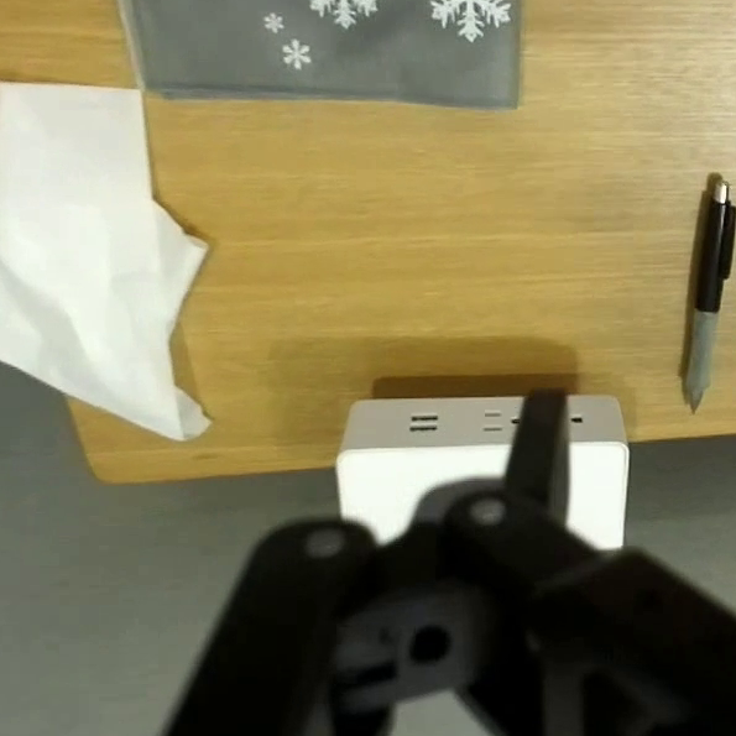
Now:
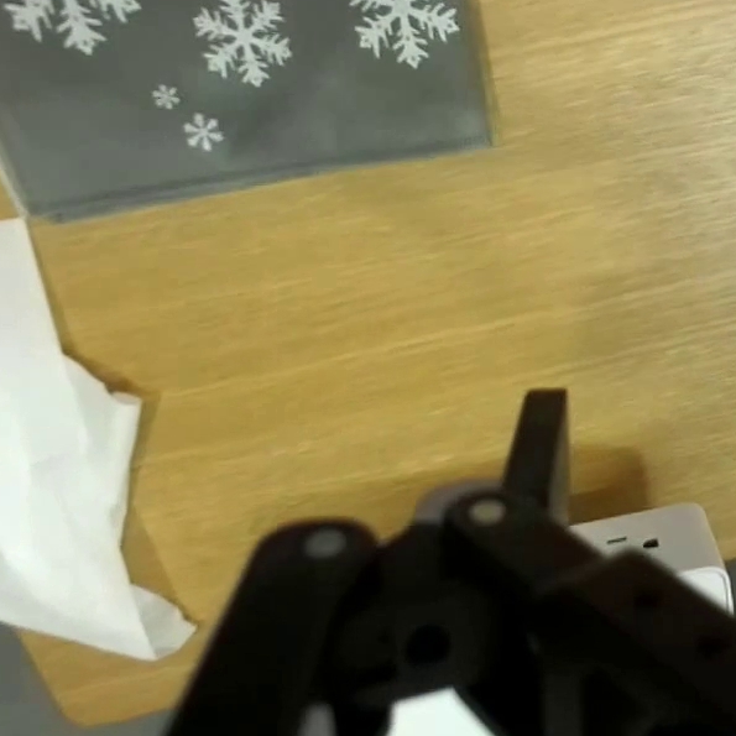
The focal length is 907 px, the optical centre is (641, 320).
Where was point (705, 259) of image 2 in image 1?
[656, 218]
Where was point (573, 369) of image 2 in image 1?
[540, 280]
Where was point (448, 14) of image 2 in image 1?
[504, 7]
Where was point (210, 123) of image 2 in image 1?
[304, 48]
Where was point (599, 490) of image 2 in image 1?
[540, 374]
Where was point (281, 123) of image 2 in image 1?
[358, 58]
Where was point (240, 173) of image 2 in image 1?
[319, 89]
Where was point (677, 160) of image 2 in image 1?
[650, 141]
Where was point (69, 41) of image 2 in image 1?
out of view
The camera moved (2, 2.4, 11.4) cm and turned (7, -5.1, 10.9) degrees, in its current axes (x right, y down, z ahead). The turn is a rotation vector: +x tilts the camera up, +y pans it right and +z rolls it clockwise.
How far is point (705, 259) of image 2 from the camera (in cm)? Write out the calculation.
In image 1: (656, 218)
Lens distortion: small
With the camera's turn undone = (656, 218) rotated by (-7, 5.1, -10.9) degrees = (727, 320)
Disparity in y = 320 − 259 = 61 px
Pixels from centre = 320 − 320 = 0 px
Depth = (focal length × move down − pixels from centre × move ahead) / disparity = (907 × 2.4 − 0 × 11.4) / 61 = (2176.8 − 0) / 61 = 2176.8 / 61 = 35.7 cm
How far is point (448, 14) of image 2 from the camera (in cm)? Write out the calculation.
In image 1: (504, 7)
Lens distortion: small
With the camera's turn undone = (504, 7) rotated by (-7, 5.1, -10.9) degrees = (544, 151)
Disparity in y = 151 − 14 = 137 px
Pixels from centre = 151 − 320 = -169 px
Depth = (focal length × move down − pixels from centre × move ahead) / disparity = (907 × 2.4 − (-169) × 11.4) / 137 = (2176.8 − (-1926.6)) / 137 = 4103.4 / 137 = 30.0 cm
